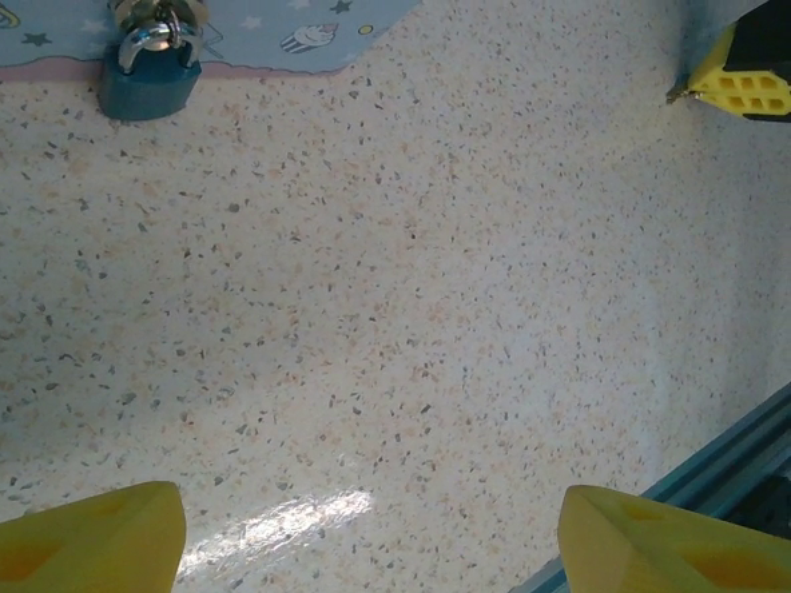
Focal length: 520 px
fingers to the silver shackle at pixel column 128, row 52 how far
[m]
0.12
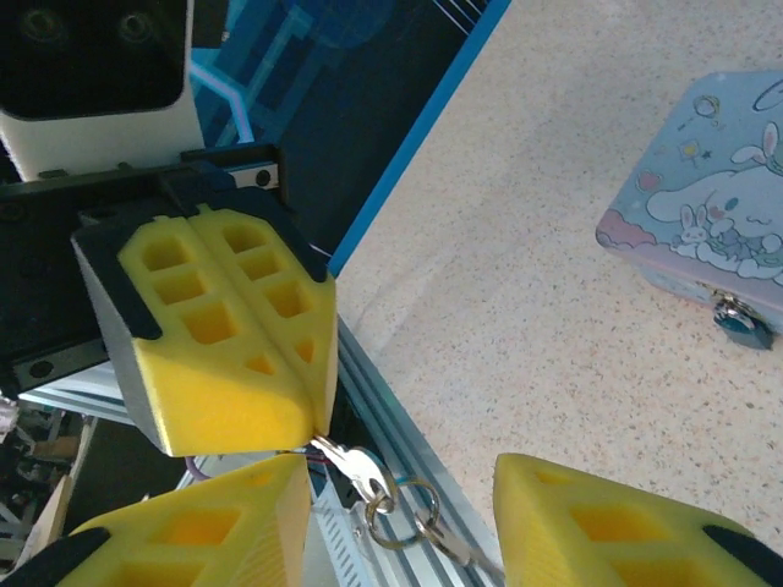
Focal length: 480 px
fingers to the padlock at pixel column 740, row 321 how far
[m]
0.27
